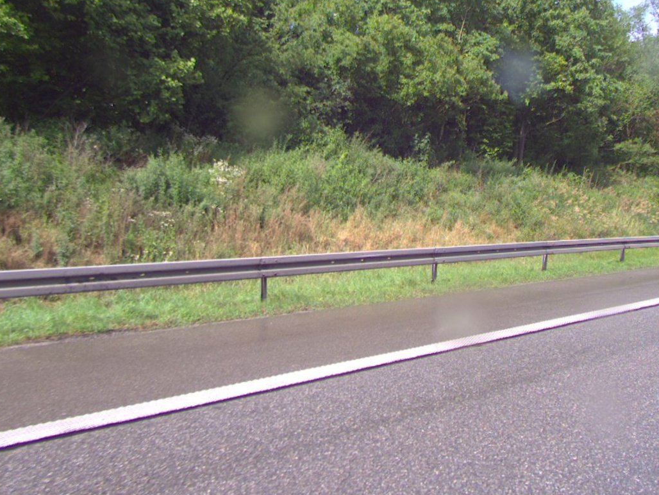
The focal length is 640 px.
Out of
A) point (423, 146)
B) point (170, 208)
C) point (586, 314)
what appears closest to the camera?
point (586, 314)

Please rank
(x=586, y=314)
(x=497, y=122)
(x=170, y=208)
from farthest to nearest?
(x=497, y=122) > (x=170, y=208) > (x=586, y=314)

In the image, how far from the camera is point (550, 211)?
21.1m

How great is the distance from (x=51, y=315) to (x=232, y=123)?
10437 millimetres

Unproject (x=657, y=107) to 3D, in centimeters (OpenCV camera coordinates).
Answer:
(1893, -778, 3627)

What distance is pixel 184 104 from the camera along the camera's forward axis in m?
17.8

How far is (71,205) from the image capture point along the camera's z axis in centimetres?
1176

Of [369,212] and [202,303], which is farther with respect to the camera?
[369,212]

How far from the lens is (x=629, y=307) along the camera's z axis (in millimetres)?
9503

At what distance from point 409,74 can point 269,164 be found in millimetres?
7531

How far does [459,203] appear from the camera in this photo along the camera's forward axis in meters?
19.7

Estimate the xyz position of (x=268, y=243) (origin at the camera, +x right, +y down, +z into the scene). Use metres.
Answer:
(-1.35, -0.09, 13.96)

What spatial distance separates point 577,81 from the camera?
25522mm

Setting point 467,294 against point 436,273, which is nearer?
point 467,294

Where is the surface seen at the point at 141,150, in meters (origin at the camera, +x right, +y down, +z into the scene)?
(-4.40, -2.19, 14.84)

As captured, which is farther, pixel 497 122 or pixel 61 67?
pixel 497 122

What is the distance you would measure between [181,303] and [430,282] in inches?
196

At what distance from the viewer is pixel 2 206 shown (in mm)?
11065

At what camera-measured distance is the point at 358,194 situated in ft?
56.2

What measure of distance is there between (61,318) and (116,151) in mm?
7446

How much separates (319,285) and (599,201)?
53.5 ft

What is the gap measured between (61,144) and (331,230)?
20.8 feet

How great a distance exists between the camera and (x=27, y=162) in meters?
11.8
